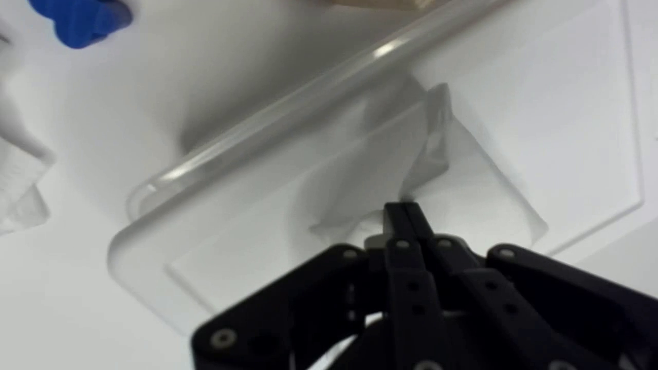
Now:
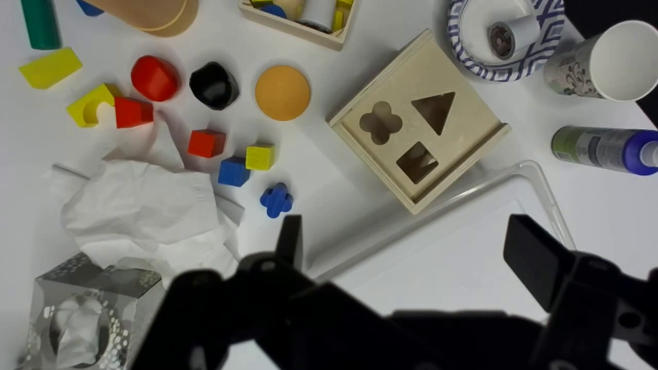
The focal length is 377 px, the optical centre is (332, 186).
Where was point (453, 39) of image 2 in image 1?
out of view
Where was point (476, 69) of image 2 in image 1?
out of view
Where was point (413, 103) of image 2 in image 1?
out of view
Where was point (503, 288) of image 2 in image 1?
[555, 182]
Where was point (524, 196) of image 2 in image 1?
out of view
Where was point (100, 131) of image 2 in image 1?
out of view
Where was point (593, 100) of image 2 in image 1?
out of view
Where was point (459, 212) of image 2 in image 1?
[516, 25]
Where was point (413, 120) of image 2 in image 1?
out of view
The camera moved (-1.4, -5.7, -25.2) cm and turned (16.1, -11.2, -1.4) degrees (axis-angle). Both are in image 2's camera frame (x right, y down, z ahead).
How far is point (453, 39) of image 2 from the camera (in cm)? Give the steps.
Match in image 1: out of view, so can't triangulate
Depth by eye ~ 50.0 cm
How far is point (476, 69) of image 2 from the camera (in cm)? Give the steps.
Match in image 1: out of view, so can't triangulate
Depth by eye ~ 49.8 cm
